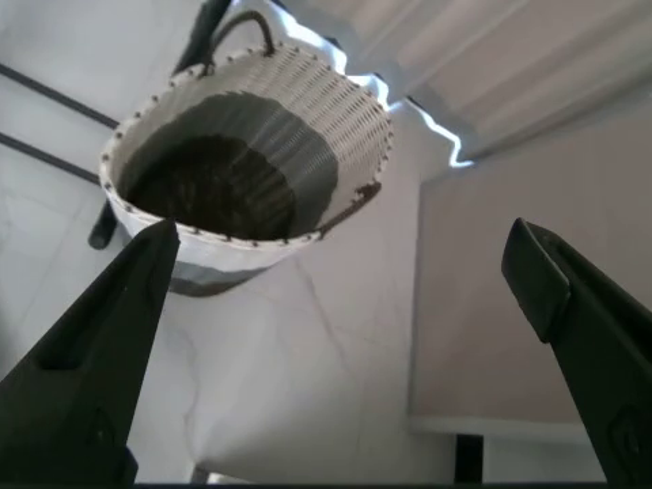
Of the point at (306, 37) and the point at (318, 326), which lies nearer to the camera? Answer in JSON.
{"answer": "point at (318, 326)"}

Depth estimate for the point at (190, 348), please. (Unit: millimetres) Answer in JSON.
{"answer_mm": 949}

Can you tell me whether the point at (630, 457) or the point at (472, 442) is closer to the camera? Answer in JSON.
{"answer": "point at (630, 457)"}

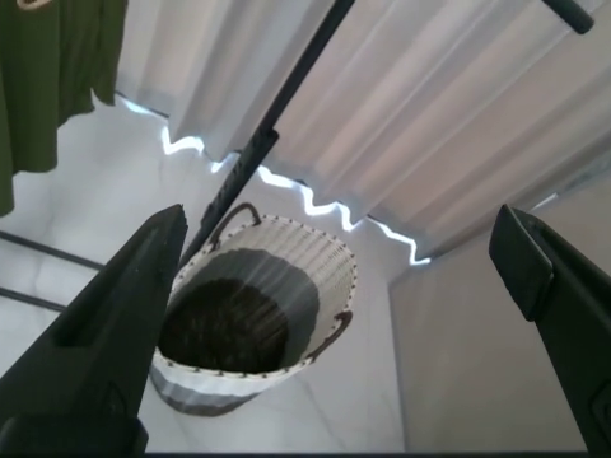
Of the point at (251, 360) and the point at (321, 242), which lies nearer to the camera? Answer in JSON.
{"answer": "point at (321, 242)"}

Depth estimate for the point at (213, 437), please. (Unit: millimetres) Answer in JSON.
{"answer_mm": 1060}

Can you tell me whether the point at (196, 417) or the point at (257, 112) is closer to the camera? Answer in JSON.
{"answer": "point at (196, 417)"}

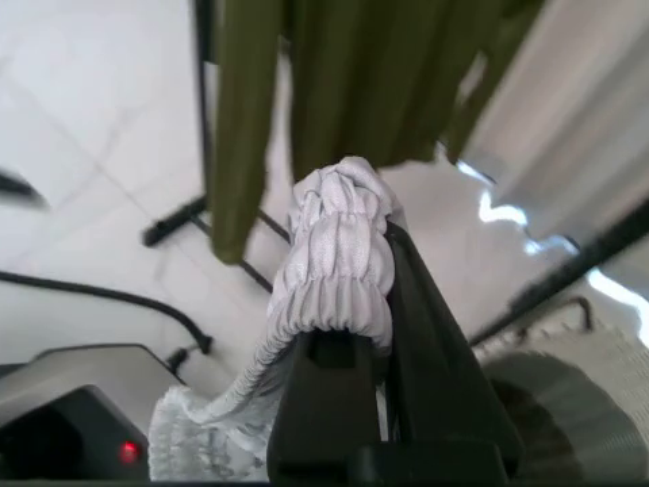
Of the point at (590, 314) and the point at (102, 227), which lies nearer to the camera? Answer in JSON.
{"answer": "point at (590, 314)"}

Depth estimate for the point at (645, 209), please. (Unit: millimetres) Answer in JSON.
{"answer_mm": 447}

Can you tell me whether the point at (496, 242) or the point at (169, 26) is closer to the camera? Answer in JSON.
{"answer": "point at (496, 242)"}

